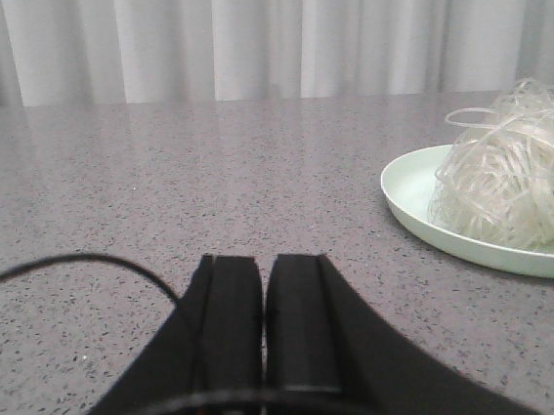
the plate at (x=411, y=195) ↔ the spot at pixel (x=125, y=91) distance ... 19 inches
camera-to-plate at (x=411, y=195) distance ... 14 inches
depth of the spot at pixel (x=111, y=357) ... 9 inches
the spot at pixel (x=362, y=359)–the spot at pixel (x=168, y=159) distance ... 17 inches
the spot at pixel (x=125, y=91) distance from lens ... 27 inches
